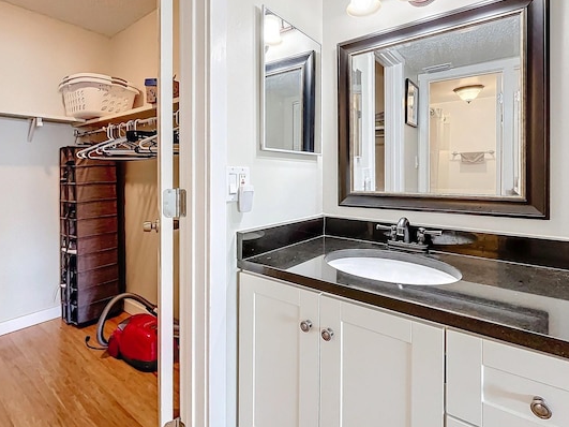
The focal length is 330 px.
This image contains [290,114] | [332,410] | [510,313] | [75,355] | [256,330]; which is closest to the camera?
[510,313]

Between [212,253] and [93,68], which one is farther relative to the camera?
[93,68]

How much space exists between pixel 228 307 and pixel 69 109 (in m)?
2.18

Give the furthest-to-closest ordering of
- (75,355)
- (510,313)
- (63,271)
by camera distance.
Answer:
(63,271)
(75,355)
(510,313)

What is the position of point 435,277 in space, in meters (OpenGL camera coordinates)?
(0.56, -0.24, -1.25)

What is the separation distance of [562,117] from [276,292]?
1145 millimetres

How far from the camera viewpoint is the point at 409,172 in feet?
4.84

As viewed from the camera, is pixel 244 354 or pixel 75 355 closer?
pixel 244 354

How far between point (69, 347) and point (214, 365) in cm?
173

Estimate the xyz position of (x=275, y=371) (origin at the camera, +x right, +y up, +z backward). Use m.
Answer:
(-0.03, -0.55, -1.19)

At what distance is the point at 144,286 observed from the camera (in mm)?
2710

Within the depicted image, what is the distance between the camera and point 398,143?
4.91ft

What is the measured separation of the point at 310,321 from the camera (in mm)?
1077

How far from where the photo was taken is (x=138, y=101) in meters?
2.59

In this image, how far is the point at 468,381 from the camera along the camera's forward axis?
791mm

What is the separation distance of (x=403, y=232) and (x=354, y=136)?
20.3 inches

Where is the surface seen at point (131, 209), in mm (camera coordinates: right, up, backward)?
(-1281, 35, -2808)

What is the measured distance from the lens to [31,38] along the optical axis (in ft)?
8.05

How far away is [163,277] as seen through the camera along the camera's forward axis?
116 centimetres

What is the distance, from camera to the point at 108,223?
275 centimetres

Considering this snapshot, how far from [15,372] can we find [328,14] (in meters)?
2.70

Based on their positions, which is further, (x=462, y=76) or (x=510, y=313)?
(x=462, y=76)

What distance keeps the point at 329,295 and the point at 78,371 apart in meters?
1.85
